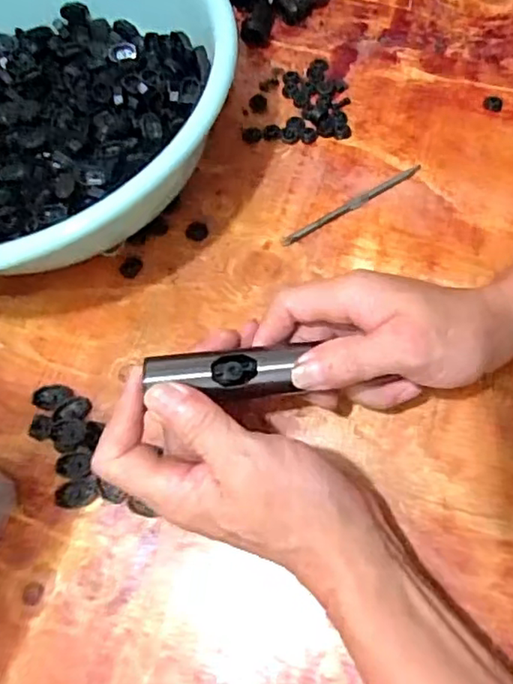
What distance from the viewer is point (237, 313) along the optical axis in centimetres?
41.2

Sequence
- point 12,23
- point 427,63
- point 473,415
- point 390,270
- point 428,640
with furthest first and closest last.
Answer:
1. point 12,23
2. point 427,63
3. point 390,270
4. point 473,415
5. point 428,640

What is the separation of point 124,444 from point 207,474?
4.1cm

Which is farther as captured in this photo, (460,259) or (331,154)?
(331,154)

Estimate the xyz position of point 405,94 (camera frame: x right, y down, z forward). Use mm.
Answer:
(121, -203, 443)

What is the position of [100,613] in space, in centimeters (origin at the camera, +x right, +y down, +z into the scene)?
(-7.6, 13.4, 37.6)

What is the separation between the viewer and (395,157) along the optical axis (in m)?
0.429

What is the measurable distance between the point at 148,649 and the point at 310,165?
310 mm

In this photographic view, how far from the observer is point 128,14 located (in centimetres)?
47.7

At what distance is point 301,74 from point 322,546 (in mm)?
356

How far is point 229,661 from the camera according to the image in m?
0.354

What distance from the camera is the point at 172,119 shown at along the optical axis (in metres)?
0.417

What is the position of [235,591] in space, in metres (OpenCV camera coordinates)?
(-0.006, 0.125, 0.364)

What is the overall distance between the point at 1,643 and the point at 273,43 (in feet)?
1.465

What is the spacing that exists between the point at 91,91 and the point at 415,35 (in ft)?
0.913

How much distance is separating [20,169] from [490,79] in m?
0.377

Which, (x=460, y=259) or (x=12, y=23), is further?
(x=12, y=23)

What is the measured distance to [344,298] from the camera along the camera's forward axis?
315 millimetres

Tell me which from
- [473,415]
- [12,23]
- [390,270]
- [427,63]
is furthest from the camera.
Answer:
[12,23]

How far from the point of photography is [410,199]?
41.4 centimetres

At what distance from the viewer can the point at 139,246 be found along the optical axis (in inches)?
17.41

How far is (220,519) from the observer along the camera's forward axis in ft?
0.976
